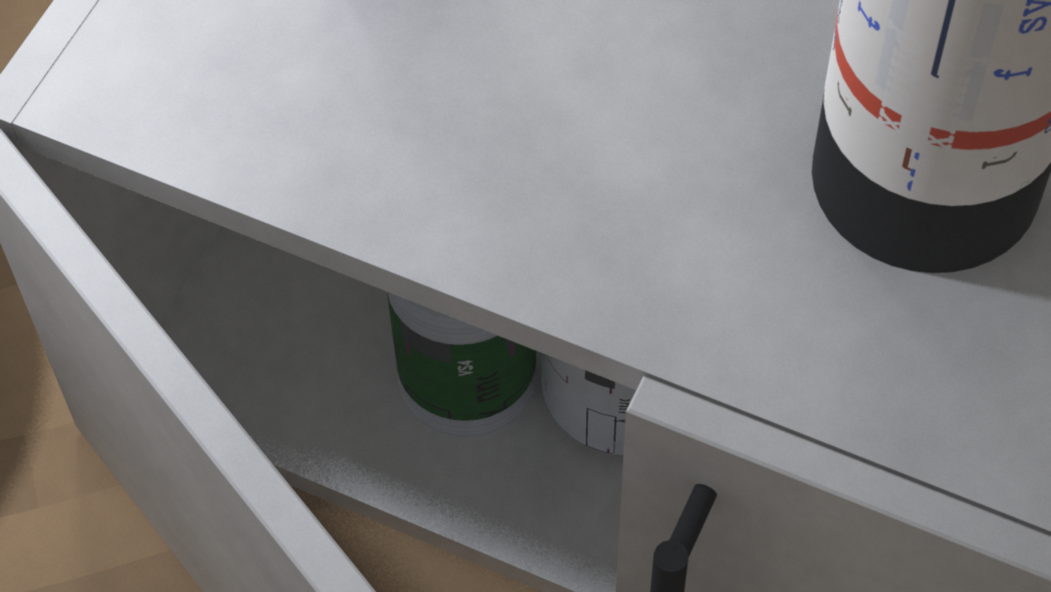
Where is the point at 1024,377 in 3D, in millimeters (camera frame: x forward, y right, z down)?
(687, 157, 26)

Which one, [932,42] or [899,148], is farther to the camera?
[899,148]

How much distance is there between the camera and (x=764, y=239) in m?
0.714

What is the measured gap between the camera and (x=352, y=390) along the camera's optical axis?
912 mm

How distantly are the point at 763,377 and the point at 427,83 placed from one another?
15.8 centimetres

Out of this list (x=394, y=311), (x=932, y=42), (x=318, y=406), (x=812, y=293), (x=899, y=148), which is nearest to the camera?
(x=932, y=42)

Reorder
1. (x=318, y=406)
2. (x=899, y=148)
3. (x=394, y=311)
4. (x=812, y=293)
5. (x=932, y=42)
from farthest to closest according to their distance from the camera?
(x=318, y=406) > (x=394, y=311) > (x=812, y=293) > (x=899, y=148) > (x=932, y=42)

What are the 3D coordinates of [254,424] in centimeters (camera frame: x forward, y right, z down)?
(90.4, -11.2, 5.3)

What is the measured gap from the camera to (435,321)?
0.822 metres

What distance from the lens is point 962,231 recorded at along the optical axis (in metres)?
0.685

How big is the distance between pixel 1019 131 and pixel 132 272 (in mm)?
390

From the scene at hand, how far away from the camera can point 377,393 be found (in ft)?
2.989

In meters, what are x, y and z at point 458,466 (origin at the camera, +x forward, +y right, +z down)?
(0.893, -0.027, 0.070)

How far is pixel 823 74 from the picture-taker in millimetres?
748

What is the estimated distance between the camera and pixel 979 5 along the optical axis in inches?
23.21

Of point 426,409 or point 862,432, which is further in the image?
point 426,409

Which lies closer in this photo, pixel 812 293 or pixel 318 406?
pixel 812 293

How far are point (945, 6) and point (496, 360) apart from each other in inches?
11.95

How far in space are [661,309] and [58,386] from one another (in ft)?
1.103

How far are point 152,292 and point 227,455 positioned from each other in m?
0.247

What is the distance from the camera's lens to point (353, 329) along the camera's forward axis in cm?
92.7

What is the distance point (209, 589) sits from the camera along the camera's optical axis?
2.809 ft

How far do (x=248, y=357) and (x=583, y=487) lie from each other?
15.3 cm
